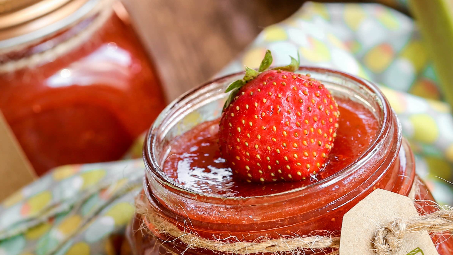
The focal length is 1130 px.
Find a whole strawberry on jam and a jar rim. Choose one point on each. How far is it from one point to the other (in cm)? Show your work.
Whole strawberry on jam: pixel (278, 124), depth: about 27.3 cm
Jar rim: pixel (266, 199), depth: about 27.3 cm
Gap in the image plane: about 1.8 cm
Depth gap = 27.3 - 27.3 = 0.0 cm
Distance = sqrt(gap in the image plane^2 + depth gap^2) = sqrt(1.8^2 + 0.0^2) = 1.8 cm
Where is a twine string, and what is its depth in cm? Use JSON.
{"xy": [385, 246], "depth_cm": 27.7}
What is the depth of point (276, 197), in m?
0.273
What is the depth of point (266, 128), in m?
0.273
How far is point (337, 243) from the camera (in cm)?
27.9
